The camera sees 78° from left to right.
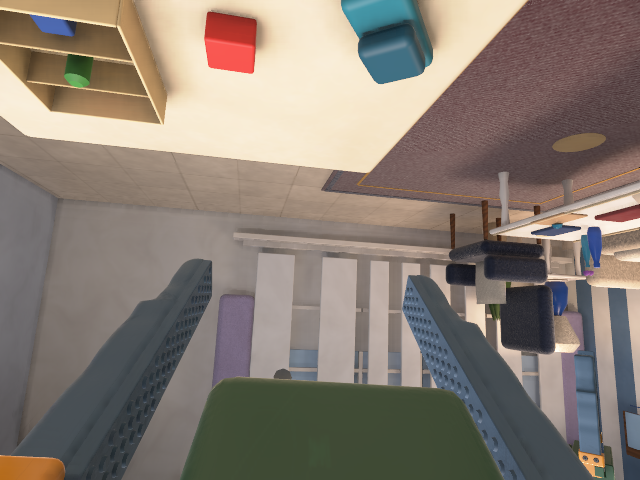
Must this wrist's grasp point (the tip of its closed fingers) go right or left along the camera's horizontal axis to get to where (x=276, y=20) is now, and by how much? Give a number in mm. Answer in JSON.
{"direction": "left", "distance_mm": 36}

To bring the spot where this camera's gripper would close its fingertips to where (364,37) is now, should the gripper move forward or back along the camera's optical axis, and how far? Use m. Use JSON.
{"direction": "forward", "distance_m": 0.173}

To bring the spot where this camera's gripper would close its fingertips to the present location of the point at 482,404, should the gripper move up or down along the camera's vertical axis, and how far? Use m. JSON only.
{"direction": "down", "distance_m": 0.020}

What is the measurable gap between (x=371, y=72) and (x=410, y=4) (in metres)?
0.064

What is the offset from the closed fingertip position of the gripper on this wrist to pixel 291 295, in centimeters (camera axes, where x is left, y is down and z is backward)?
(29.4, 56.3, -399.5)

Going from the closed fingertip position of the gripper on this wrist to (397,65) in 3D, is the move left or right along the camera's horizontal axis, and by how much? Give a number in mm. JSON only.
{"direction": "right", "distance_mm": 73}

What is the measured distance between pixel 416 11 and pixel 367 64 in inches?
2.18

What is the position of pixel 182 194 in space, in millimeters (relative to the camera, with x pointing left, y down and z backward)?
(1306, -432, -3773)

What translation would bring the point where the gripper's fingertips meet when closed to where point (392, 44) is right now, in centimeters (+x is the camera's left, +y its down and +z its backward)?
(-6.4, -18.1, -16.1)

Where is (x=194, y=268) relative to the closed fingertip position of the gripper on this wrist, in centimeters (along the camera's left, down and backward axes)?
(4.4, -0.8, 1.6)

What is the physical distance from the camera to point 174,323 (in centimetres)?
11.7

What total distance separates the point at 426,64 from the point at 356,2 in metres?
0.104

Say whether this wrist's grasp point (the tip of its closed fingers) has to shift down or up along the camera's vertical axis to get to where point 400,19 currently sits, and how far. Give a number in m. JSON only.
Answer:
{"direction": "up", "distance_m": 0.200}

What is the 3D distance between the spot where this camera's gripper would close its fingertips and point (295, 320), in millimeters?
4270

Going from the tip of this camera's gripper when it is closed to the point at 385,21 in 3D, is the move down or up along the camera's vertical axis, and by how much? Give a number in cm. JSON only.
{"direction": "up", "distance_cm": 20.0}

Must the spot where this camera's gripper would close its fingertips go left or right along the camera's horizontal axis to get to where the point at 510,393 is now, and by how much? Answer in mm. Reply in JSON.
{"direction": "right", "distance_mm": 52}

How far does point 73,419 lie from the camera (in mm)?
79

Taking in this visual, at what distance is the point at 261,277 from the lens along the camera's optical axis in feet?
13.572

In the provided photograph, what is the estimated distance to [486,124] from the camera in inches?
83.83

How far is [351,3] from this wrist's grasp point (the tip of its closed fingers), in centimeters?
25.5
